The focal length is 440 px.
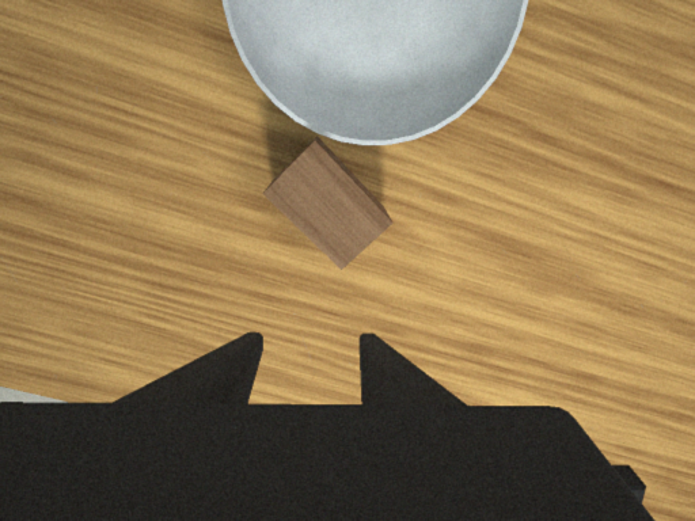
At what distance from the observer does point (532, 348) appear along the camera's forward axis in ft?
1.285

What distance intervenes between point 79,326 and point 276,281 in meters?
0.169

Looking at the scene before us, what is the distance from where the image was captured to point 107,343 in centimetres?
37.3

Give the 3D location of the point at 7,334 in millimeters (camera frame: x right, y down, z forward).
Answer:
(-282, 61, 367)

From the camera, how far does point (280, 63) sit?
29.1 centimetres

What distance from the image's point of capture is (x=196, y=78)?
0.309 metres

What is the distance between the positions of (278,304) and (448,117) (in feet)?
0.643

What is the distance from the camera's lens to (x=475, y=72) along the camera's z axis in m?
0.289

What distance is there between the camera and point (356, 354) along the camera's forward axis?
38.7 cm

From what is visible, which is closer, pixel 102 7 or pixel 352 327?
pixel 102 7

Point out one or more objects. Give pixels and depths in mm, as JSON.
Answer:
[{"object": "block", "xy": [329, 204], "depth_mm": 288}]

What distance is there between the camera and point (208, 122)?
31.9cm

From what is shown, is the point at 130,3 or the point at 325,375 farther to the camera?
the point at 325,375

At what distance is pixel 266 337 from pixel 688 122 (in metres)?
0.370

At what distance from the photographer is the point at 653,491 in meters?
0.453

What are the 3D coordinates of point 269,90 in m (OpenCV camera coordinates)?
(-0.049, -0.106, 0.276)

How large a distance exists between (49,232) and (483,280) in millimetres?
346

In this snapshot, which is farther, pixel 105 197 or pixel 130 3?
pixel 105 197
